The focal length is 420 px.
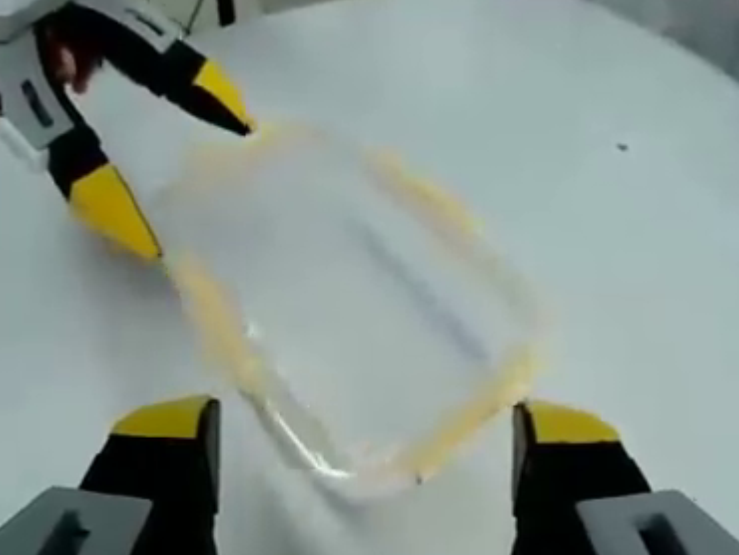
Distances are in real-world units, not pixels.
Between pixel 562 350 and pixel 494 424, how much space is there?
6.0 cm

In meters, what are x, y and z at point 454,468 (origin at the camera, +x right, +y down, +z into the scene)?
(0.039, 0.091, 0.183)

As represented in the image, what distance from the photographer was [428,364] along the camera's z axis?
8.45 inches

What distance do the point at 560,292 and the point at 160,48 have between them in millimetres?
266

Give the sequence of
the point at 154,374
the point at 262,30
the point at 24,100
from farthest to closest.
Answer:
the point at 262,30 > the point at 154,374 > the point at 24,100

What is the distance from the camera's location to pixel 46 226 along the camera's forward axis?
10.32 inches

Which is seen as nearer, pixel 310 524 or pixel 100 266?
pixel 310 524

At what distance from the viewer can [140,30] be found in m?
0.165

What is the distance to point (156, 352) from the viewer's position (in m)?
0.211

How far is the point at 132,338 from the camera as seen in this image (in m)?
0.215

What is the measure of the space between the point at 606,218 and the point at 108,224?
31.6 centimetres

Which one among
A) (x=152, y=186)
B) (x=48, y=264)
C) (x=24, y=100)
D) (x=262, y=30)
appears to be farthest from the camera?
(x=262, y=30)

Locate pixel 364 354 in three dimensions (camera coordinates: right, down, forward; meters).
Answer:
(-0.002, 0.040, 0.217)

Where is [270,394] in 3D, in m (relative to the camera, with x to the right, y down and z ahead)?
(-0.048, 0.059, 0.202)

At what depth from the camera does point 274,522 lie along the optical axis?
16.5 cm

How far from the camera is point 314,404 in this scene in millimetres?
200

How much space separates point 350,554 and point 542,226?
9.14 inches

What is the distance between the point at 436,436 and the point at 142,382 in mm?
153

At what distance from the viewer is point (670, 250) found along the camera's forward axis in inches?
10.39

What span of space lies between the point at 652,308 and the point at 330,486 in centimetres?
22.1

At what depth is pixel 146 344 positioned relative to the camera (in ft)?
0.700

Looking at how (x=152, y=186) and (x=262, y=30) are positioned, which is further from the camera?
(x=262, y=30)

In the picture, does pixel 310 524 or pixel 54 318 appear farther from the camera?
pixel 54 318
